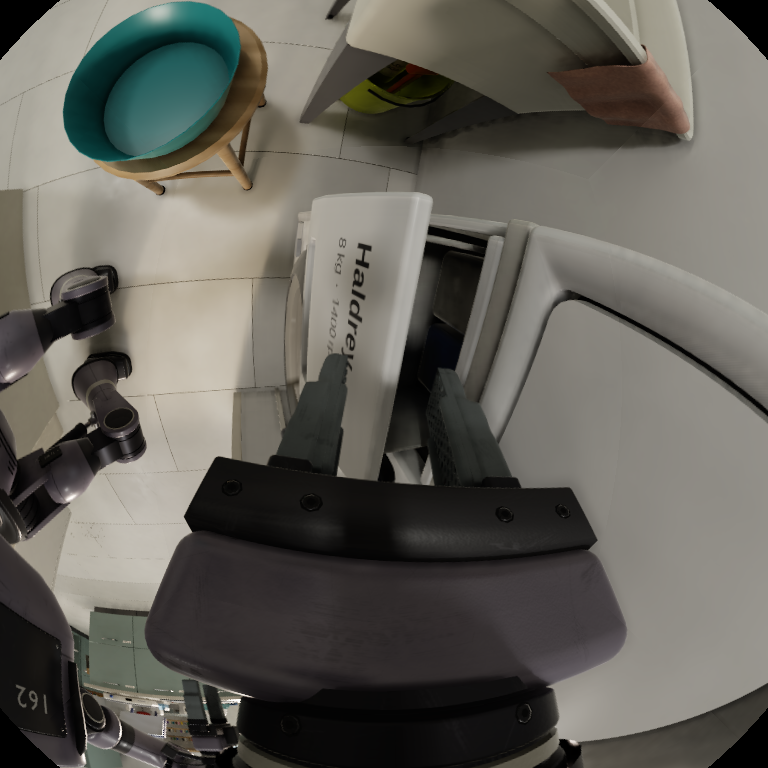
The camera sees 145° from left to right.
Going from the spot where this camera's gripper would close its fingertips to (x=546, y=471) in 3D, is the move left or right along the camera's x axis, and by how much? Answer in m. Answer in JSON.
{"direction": "right", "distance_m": 0.068}

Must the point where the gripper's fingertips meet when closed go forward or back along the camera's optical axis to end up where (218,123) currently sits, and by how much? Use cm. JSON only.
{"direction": "forward", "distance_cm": 12.4}

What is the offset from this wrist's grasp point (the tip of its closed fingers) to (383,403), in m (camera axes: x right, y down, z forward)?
(-0.003, 0.010, 0.008)

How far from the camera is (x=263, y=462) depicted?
76.3cm

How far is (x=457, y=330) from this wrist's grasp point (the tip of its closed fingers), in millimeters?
133

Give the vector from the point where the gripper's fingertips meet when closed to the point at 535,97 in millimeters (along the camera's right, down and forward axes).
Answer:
(249, -477, 141)

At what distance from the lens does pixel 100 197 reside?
0.485m

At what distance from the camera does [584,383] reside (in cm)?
9.7

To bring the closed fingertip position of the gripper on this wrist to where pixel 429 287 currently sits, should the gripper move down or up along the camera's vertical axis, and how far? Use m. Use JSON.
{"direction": "up", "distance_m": 0.093}

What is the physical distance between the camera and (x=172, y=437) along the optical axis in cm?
98.6

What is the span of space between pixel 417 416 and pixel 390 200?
20.2cm

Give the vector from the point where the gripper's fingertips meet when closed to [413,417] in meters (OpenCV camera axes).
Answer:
(0.025, 0.031, 0.129)

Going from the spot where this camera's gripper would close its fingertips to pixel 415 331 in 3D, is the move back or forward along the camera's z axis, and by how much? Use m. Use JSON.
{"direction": "forward", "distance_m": 0.145}

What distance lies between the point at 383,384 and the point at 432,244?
0.169 m

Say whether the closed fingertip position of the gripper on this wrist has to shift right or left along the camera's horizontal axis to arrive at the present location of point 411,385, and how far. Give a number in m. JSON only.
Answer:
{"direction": "right", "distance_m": 0.028}

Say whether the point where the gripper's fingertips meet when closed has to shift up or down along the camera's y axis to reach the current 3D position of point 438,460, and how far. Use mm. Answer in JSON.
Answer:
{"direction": "down", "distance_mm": 31}

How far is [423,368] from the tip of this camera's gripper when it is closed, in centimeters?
16.5

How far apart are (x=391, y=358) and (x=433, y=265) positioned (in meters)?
0.161

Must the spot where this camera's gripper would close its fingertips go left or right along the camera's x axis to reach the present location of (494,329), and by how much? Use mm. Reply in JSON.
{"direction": "right", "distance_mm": 55}

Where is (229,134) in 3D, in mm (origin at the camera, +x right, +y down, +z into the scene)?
(-228, -369, 298)
